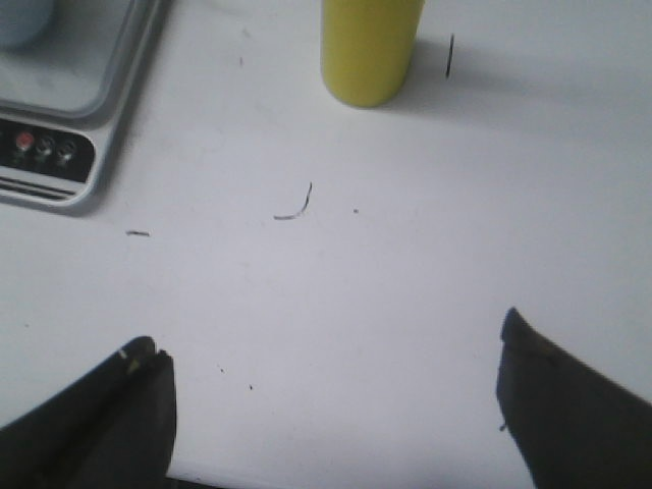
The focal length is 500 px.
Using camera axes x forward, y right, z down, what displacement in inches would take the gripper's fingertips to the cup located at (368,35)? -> (7.4, 1.0, -5.9)
